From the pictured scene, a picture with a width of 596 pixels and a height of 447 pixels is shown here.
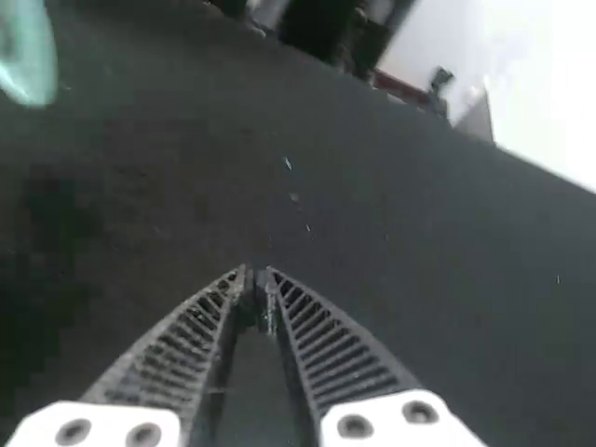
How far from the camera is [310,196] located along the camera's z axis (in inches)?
12.42

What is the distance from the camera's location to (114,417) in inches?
2.79

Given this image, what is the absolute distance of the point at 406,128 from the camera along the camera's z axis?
1.294 ft

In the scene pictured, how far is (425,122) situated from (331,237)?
0.591ft

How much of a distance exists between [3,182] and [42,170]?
0.071 ft

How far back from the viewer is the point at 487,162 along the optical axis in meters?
0.403

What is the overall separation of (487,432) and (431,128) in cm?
26.7

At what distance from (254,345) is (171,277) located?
0.064 metres

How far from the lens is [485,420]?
0.851 ft

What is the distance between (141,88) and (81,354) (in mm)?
203

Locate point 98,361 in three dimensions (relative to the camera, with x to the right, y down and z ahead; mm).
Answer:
(-108, 70, 215)

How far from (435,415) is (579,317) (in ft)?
1.051

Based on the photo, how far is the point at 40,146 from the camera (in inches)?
10.69

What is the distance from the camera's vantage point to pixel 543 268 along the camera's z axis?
348 millimetres

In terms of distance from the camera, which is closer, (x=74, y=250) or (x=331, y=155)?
(x=74, y=250)

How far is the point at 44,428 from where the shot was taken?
68mm

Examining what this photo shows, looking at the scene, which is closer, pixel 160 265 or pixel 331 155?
pixel 160 265

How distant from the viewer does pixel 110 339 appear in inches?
8.76

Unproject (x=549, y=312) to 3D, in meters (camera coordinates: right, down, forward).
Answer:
(0.184, 0.068, 0.324)

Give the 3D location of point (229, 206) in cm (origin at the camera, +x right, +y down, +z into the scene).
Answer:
(-5.6, -1.2, 29.0)

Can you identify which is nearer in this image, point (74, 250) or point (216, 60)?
point (74, 250)
